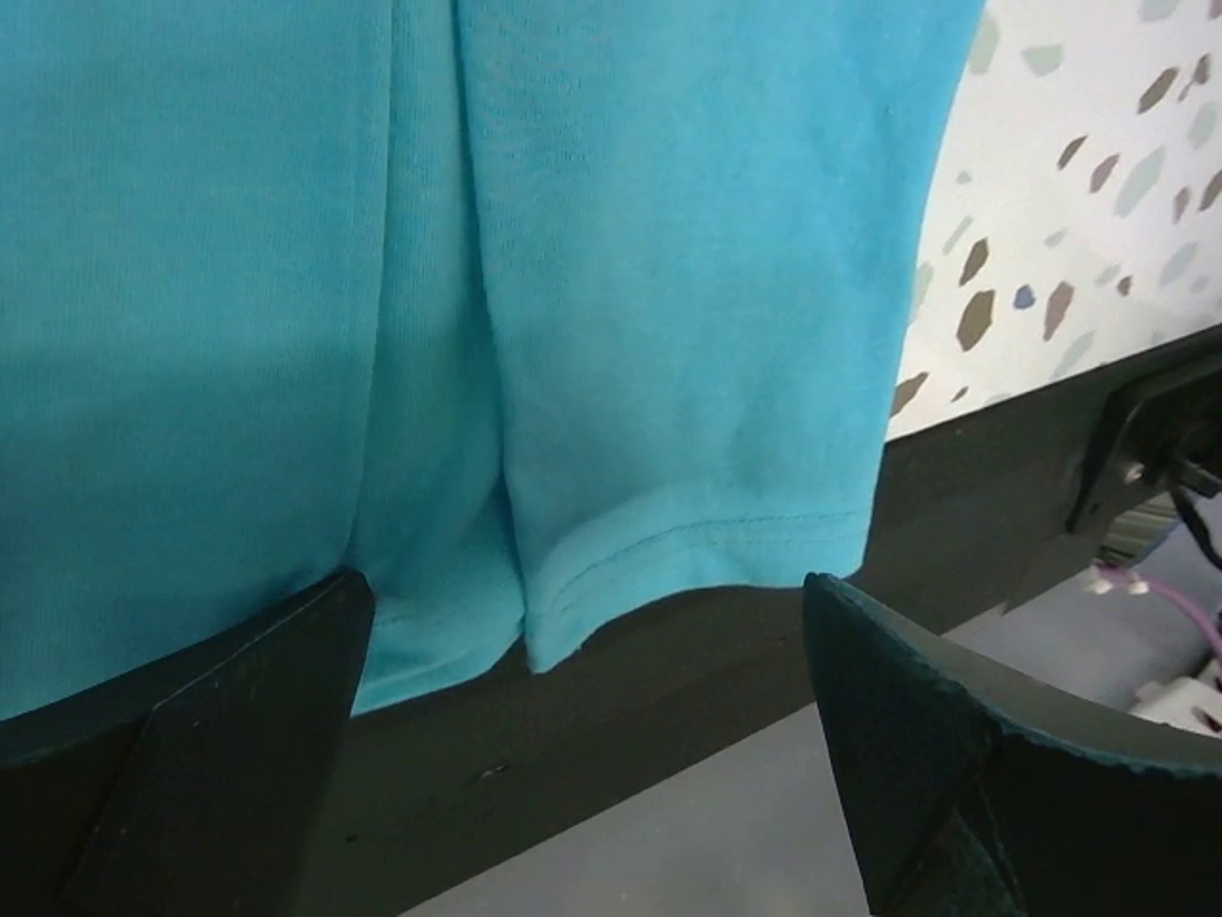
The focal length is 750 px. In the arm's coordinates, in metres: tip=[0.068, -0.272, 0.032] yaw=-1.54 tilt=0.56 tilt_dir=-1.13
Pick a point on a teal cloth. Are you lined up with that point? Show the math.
Teal cloth: pixel (499, 306)
Spot straight below the gripper: (558, 556)
Offset right in the image: about -0.005 m
Offset up in the image: about 0.054 m
Image right, in the arm's axes = (cos(yaw), sin(yaw)) = (cos(-1.54), sin(-1.54)) = (0.031, -1.000)
Image up, in the arm's axes = (-sin(yaw), cos(yaw)) = (1.000, 0.031)
Move = offset right * image right + offset up * image up = -0.005 * (0.031, -1.000) + 0.054 * (1.000, 0.031) = (0.054, 0.007) m
Target = tip + move = (0.068, -0.272) + (0.054, 0.007) = (0.122, -0.265) m
Distance to move = sqrt(0.054^2 + 0.007^2) = 0.054 m
Lined up (within 0.02 m)? 0.054 >= 0.02, so no
